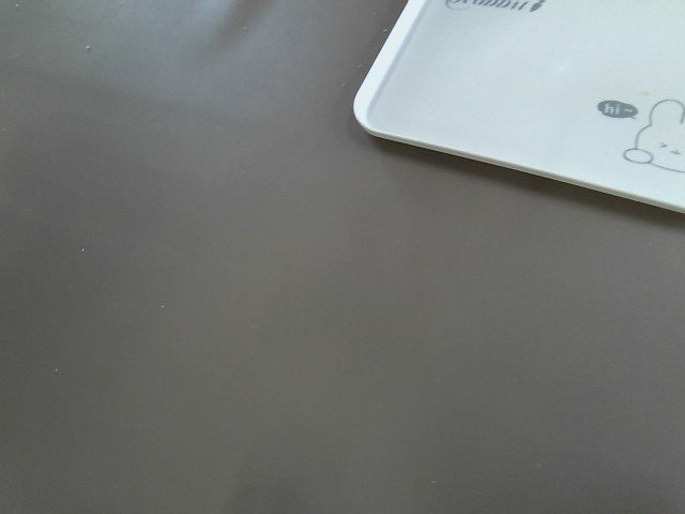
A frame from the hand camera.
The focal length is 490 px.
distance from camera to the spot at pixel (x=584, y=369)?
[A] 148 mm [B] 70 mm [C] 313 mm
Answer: [C]
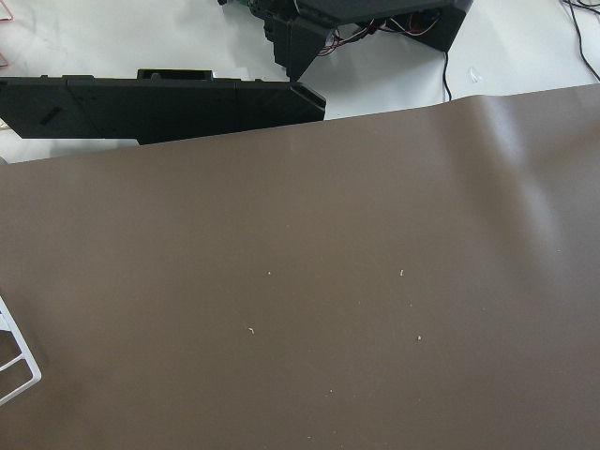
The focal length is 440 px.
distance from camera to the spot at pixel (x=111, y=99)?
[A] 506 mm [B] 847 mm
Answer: [A]
